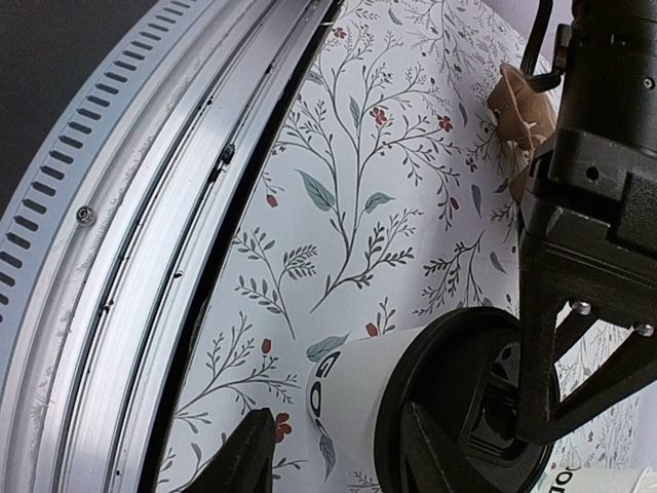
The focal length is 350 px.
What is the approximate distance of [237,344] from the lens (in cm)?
18.5

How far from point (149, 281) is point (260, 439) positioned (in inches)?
4.83

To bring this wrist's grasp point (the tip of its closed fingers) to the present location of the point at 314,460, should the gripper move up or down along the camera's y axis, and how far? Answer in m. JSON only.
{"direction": "down", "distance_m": 0.079}

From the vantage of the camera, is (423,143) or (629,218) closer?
(629,218)

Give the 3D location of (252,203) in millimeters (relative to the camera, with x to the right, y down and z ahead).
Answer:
(-47, -24, 208)

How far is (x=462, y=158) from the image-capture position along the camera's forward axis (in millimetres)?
301

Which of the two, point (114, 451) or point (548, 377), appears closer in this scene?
point (548, 377)

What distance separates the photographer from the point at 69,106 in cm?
16.8

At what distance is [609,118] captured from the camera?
0.075 metres

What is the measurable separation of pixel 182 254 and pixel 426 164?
0.201 m

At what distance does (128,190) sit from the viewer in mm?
177

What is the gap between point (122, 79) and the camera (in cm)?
18.6

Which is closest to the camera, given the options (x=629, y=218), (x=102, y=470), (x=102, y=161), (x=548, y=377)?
(x=629, y=218)

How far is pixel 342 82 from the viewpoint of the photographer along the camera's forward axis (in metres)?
0.262

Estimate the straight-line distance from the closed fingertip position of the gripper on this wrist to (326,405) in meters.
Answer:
0.072

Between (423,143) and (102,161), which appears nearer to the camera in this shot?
(102,161)

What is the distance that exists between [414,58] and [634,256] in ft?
1.027

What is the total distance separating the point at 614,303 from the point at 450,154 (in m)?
0.246

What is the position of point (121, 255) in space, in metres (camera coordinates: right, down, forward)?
(-0.114, 0.006, 0.168)

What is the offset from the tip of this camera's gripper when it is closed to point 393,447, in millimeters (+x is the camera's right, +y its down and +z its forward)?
(18, 10, 1)

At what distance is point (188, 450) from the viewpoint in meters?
0.158

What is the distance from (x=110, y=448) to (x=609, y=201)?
0.235 meters

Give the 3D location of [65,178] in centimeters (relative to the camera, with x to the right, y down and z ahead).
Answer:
(-15.4, -3.8, 16.1)

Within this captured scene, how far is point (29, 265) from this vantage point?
14.2 centimetres

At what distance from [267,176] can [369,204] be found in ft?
0.242

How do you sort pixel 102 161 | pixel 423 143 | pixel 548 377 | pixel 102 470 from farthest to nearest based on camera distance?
pixel 423 143 → pixel 102 161 → pixel 102 470 → pixel 548 377

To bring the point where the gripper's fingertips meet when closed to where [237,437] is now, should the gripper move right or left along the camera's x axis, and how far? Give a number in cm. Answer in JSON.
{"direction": "left", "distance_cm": 2.4}
